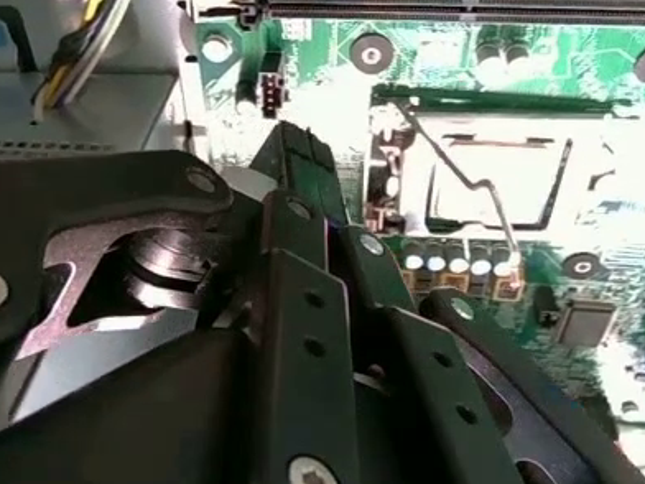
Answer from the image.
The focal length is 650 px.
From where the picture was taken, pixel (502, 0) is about 0.16 m away.
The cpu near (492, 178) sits 0.20 m from the camera.
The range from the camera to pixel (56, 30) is 0.19 m.
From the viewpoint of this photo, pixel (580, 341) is 0.25 m away.
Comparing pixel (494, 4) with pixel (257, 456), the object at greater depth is pixel (494, 4).
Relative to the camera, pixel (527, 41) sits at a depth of 0.18 m.
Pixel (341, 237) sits 0.13 m from the camera.
